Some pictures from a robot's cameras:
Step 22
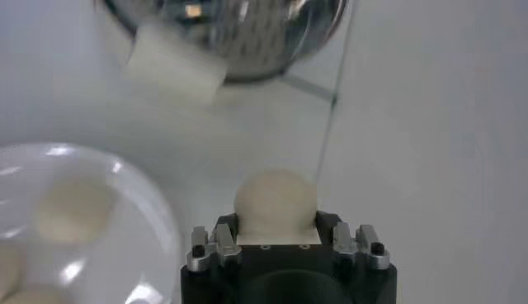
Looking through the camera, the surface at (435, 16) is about 78.4cm away.
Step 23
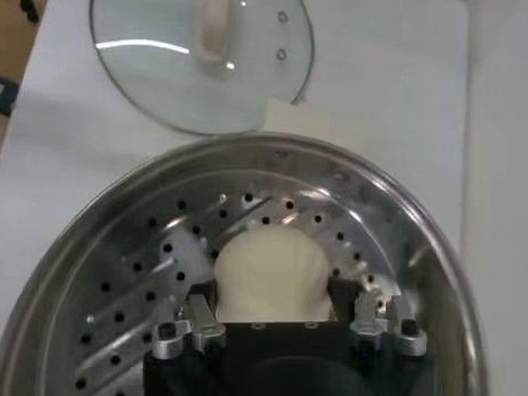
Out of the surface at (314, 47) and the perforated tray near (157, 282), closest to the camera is the perforated tray near (157, 282).
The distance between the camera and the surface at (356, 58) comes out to 53.6cm.
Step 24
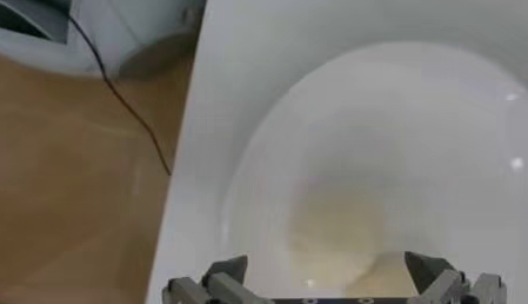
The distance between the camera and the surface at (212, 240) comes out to 32.7cm.
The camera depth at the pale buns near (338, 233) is 32.3cm.
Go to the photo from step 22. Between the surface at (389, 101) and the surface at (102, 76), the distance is 61.9cm.
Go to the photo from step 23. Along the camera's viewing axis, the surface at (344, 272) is 30.5cm out.
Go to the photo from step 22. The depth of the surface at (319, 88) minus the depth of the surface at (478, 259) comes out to -21.7cm.
